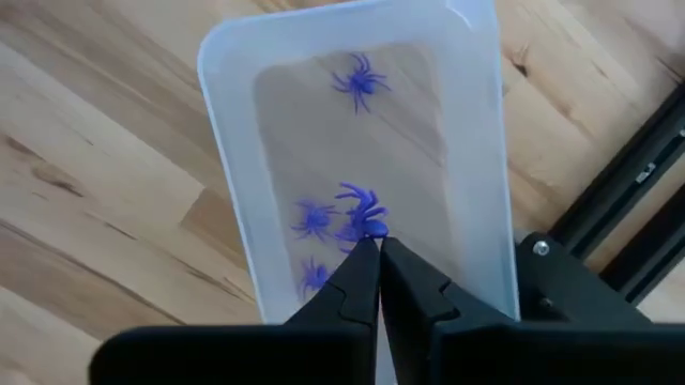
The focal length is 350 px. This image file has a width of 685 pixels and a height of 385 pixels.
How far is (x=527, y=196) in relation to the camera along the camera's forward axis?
236 millimetres

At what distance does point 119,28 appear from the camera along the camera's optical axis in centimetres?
19.5

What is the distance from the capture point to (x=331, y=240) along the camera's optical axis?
0.747ft

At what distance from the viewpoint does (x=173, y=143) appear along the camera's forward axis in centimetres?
21.1

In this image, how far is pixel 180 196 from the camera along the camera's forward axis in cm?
21.8

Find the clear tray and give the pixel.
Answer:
(353,160)

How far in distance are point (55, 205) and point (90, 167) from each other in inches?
1.34

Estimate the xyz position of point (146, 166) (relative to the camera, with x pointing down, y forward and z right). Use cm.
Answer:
(-1.6, 21.2, -12.6)

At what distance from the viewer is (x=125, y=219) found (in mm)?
218

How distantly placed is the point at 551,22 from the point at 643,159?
4.16 inches

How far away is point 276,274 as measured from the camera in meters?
0.232

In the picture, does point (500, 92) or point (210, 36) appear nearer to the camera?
point (210, 36)

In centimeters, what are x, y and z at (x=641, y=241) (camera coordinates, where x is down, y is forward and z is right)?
(3.4, 23.7, 20.1)

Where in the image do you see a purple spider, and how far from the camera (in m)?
(367,219), 0.227 m

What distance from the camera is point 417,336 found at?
66 millimetres

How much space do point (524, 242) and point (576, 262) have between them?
1.47 inches

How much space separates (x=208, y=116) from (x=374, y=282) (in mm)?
175

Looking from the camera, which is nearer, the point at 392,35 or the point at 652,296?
the point at 392,35
